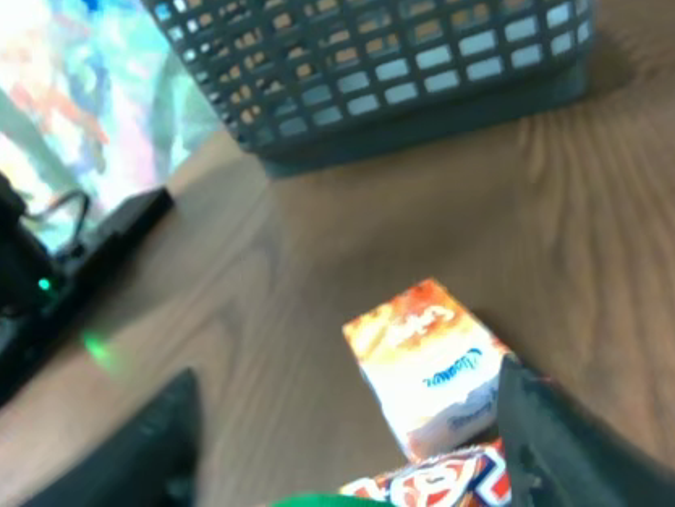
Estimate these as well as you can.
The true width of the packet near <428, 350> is 5 cm.
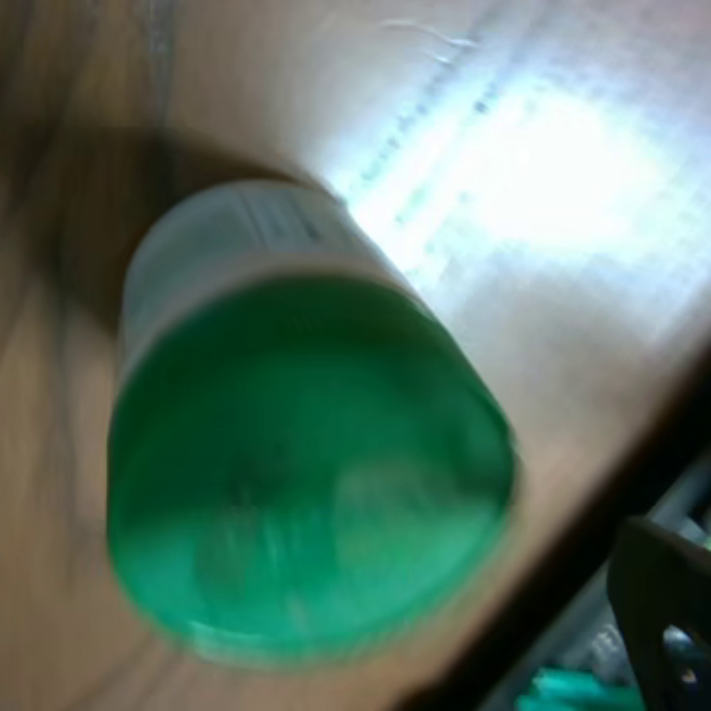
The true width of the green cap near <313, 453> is 6 cm.
